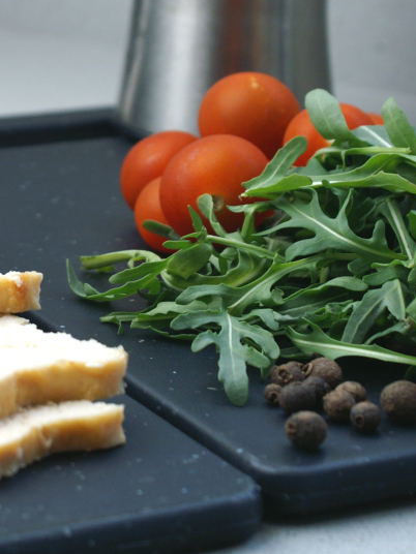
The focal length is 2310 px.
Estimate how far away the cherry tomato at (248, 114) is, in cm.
60.8
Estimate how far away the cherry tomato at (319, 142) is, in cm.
59.3
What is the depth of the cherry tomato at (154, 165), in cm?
56.7
